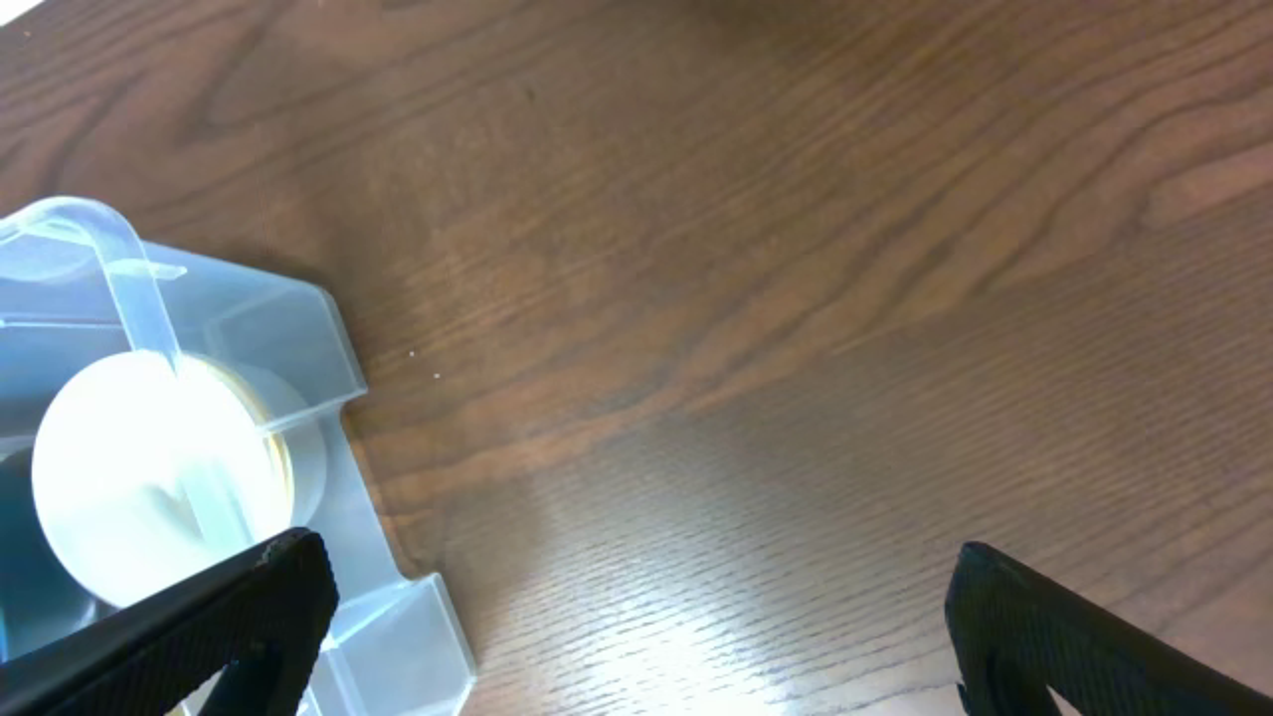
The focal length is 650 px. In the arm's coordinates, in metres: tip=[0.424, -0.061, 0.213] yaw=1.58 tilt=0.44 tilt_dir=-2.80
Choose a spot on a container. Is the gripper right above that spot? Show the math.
Container: pixel (263, 339)
Going straight down, the gripper lands at: (703, 419)
Gap right in the image ≈ -0.214 m
Gap up in the image ≈ 0.039 m
Image right, in the arm's axes = (cos(yaw), sin(yaw)) = (cos(1.58), sin(1.58)) = (-0.009, 1.000)
Image up, in the arm's axes = (-sin(yaw), cos(yaw)) = (-1.000, -0.009)
Move = gap right * image right + gap up * image up = -0.214 * (-0.009, 1.000) + 0.039 * (-1.000, -0.009) = (-0.037, -0.214) m
Target = tip + move = (0.424, -0.061) + (-0.037, -0.214) = (0.387, -0.275) m
Length of the move = sqrt((-0.037)^2 + (-0.214)^2) = 0.217 m
Lined up (within 0.02 m)? 0.217 >= 0.02, so no
